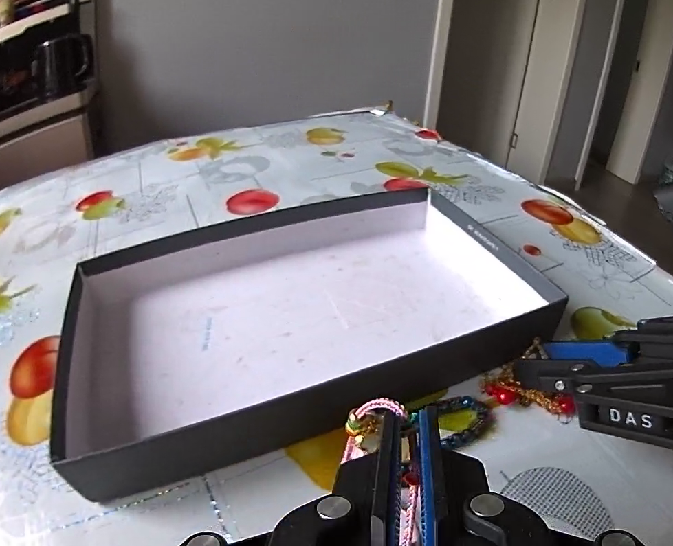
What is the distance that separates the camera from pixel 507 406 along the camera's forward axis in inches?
8.43

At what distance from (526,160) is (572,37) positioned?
81.7 centimetres

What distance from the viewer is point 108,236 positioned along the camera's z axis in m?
0.381

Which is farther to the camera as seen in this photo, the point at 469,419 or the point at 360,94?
the point at 360,94

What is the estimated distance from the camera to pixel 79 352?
0.228 m

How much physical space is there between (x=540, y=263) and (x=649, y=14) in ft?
10.720

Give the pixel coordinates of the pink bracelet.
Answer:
[374,417]

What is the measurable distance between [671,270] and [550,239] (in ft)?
6.337

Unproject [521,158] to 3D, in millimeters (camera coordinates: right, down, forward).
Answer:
(1079, -714, 2315)

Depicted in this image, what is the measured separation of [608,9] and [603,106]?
3.100 ft

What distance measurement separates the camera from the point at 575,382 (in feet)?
0.540

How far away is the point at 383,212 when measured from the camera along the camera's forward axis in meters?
0.350

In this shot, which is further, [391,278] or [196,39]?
[196,39]

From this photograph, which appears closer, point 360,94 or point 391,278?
point 391,278

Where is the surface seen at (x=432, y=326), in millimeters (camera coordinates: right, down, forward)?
(61, 34, 267)

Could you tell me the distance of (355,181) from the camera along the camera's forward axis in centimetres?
46.3

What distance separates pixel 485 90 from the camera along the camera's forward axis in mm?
2102

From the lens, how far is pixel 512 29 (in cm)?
192.9
